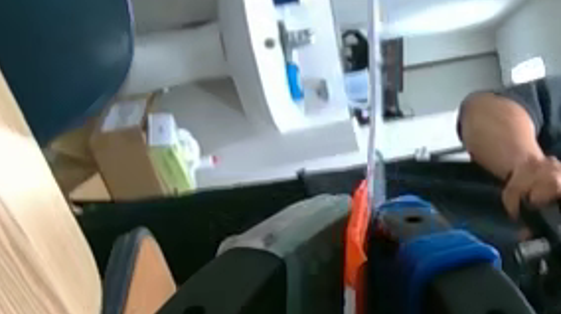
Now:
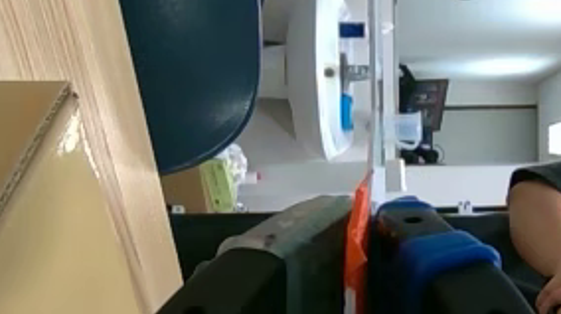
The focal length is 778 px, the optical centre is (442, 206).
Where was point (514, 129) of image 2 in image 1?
[477, 78]
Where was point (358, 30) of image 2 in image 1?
out of view
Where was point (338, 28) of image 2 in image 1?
out of view
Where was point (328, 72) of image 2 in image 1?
[269, 42]
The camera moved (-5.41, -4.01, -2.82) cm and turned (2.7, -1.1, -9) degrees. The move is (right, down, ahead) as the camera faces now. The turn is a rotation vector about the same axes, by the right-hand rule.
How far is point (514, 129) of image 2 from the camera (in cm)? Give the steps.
Match in image 1: (477, 78)
Lens distortion: small
Corrected for the turn = (477, 78) rotated by (-2.7, 1.1, 9) degrees = (508, 123)
Parallax in x = 508 - 514 = -6 px, too small to triangulate
Depth by eye ≈ 332.7 cm
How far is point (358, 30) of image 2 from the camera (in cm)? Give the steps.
Match in image 1: out of view, so can't triangulate
Depth by eye ≈ 250.3 cm
